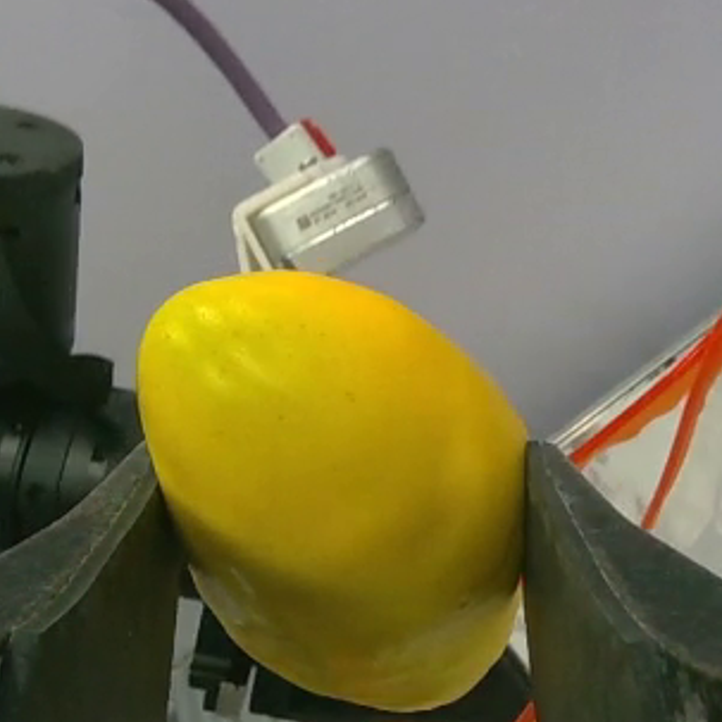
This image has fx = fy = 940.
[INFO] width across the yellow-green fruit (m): 0.049
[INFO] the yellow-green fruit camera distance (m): 0.115
